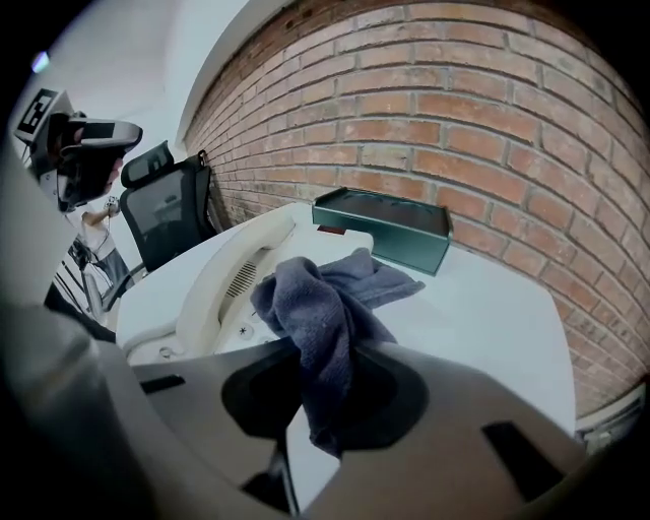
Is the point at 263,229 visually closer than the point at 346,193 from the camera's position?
Yes

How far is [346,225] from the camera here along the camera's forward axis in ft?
0.875

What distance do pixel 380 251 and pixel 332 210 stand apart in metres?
0.112

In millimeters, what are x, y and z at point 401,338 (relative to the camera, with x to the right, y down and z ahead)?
(84, 91, 158)

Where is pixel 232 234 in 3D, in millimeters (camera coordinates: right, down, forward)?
(-264, -72, 372)

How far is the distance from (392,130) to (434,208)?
0.187 m

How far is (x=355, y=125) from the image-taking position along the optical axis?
28.6cm

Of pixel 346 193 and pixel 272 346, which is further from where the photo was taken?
pixel 346 193

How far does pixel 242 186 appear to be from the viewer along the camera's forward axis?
76.4cm

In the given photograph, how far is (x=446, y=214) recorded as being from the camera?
22.7 cm

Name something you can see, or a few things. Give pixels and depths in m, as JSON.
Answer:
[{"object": "cloth", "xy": [316, 306], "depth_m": 0.090}]

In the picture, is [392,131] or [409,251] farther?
[392,131]

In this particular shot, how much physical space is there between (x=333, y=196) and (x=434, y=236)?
221mm

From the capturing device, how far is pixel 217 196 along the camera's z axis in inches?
45.03

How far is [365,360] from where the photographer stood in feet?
0.249

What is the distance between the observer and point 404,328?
16.7 cm

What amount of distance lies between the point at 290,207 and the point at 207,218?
101.2 cm

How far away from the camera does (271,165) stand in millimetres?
529
